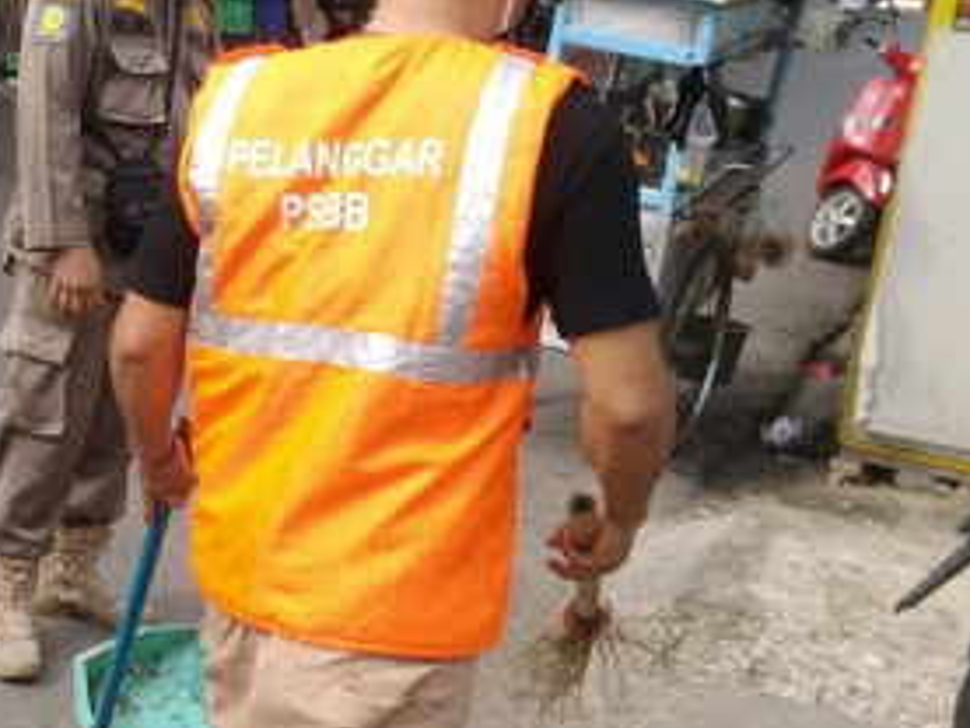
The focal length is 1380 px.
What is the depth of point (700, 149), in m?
5.016
